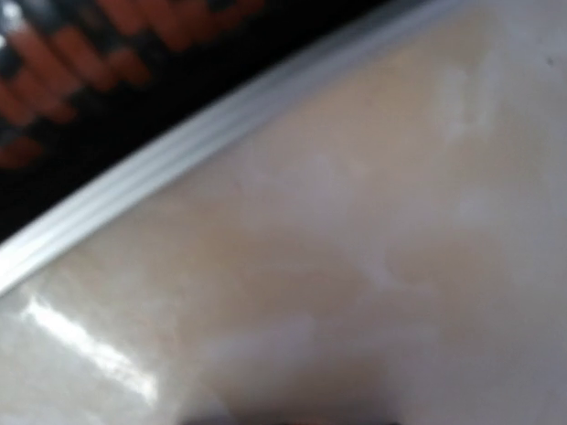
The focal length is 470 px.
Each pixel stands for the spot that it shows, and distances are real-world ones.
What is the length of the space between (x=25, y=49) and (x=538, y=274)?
0.10 m

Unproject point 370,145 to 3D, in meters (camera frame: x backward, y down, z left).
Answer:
(-0.086, -0.012, -0.016)

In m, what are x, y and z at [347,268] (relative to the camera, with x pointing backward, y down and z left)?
(-0.089, 0.011, -0.012)

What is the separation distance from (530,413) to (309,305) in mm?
58

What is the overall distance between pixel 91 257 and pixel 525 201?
8.7 centimetres

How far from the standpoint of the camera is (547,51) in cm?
8.4

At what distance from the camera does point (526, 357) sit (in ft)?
0.30

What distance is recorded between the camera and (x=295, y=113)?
85mm

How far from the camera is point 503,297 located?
9.0cm

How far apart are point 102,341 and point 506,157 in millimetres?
89

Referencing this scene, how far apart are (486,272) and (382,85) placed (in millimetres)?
42

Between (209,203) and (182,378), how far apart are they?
0.121 ft

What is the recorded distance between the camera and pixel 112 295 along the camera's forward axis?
89mm

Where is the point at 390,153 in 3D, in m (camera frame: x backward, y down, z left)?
(-0.086, -0.011, -0.020)

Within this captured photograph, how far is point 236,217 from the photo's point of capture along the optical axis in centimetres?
8.7

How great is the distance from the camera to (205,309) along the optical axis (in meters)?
0.09

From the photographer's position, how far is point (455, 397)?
0.09m

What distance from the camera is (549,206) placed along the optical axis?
87 mm
